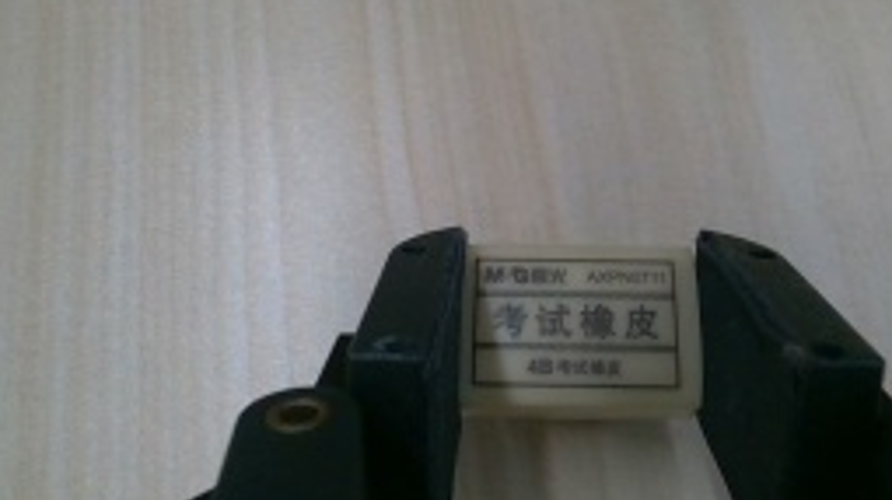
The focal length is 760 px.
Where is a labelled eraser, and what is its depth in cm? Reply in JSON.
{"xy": [578, 312], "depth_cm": 8.7}
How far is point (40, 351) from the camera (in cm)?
11.7
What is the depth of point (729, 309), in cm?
8.1
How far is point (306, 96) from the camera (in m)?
0.134
